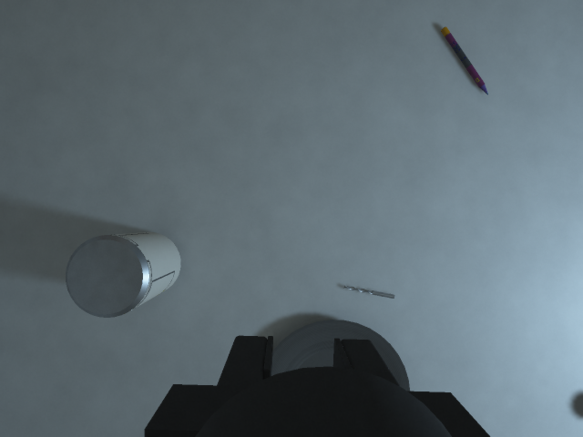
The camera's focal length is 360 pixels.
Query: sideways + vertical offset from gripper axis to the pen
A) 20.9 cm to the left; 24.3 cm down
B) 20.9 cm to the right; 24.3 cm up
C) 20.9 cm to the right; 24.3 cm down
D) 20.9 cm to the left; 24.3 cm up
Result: B)
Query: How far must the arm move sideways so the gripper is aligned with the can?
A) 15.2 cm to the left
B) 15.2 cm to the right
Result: A)
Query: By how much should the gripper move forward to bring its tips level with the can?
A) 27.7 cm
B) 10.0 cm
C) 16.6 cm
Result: C)
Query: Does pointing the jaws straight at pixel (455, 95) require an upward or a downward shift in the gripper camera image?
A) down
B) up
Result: B)
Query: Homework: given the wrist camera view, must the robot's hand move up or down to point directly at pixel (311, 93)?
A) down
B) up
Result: B)
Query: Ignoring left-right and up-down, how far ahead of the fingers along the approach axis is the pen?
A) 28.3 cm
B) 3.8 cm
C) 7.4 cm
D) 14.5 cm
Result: A)
